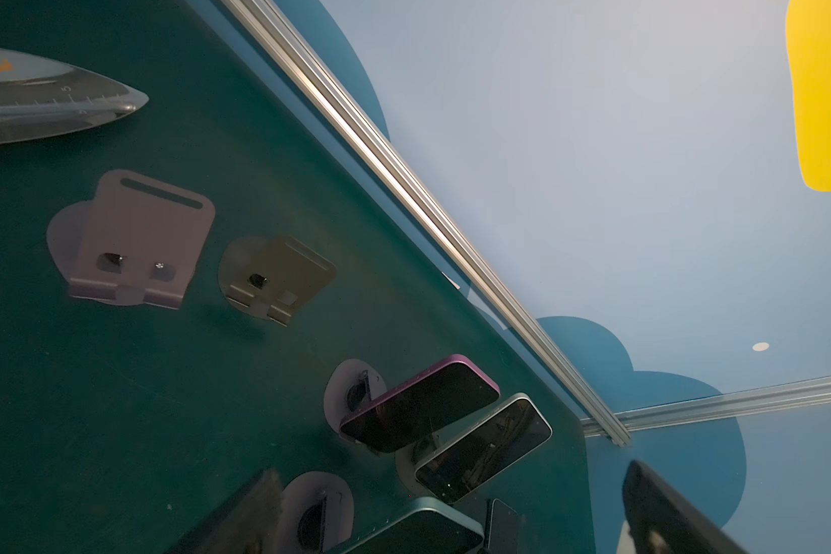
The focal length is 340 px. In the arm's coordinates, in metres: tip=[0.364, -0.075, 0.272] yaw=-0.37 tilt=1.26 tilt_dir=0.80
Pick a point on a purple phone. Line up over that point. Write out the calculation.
Purple phone: at (437, 397)
Where the gripper would land: (150, 519)
Gap right in the picture ≈ 0.139 m
Gap up in the picture ≈ 0.082 m
Picture right, in the arm's axes = (cos(yaw), sin(yaw)) = (cos(-0.37), sin(-0.37)) = (0.932, -0.362)
Picture up, in the arm's axes = (-sin(yaw), cos(yaw)) = (0.362, 0.932)
Move = gap right × picture right + gap up × picture up = 0.139 × (0.932, -0.362) + 0.082 × (0.362, 0.932) = (0.159, 0.026) m
Target = tip + move = (0.364, -0.075) + (0.159, 0.026) = (0.523, -0.049) m
Distance to move = √(0.159² + 0.026²) = 0.161 m
Already lined up (within 0.02 m)? 0.161 ≥ 0.02, so no
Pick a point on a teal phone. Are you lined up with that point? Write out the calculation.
Teal phone: at (431, 530)
Where the gripper would land: (150, 519)
Gap right in the picture ≈ 0.111 m
Gap up in the picture ≈ -0.007 m
Picture right, in the arm's axes = (cos(yaw), sin(yaw)) = (cos(-0.37), sin(-0.37)) = (0.932, -0.362)
Picture up, in the arm's axes = (-sin(yaw), cos(yaw)) = (0.362, 0.932)
Move = gap right × picture right + gap up × picture up = 0.111 × (0.932, -0.362) + (-0.007) × (0.362, 0.932) = (0.101, -0.047) m
Target = tip + move = (0.364, -0.075) + (0.101, -0.047) = (0.465, -0.122) m
Distance to move = √(0.101² + (-0.047)²) = 0.111 m
Lined up (within 0.02 m)? 0.111 ≥ 0.02, so no
